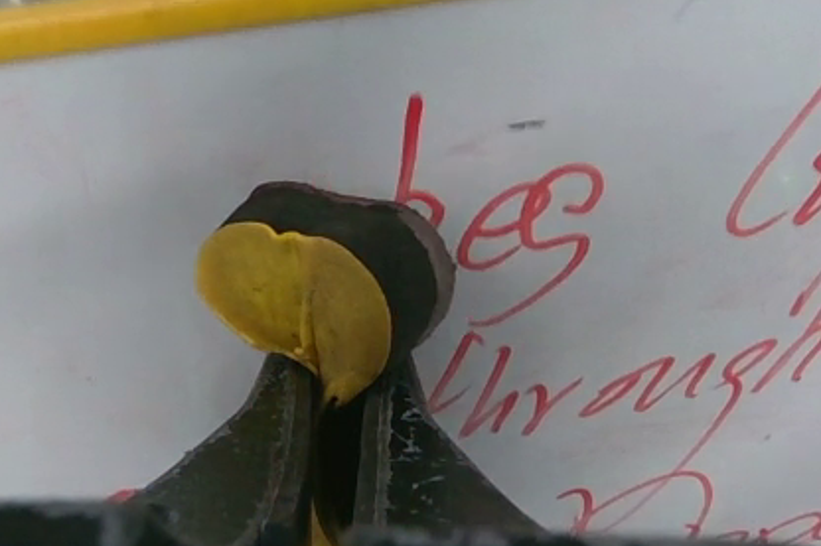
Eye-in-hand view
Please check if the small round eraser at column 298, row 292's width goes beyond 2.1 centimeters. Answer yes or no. Yes
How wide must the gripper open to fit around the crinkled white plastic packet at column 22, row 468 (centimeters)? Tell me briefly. I can't tell, because I don't see any crinkled white plastic packet.
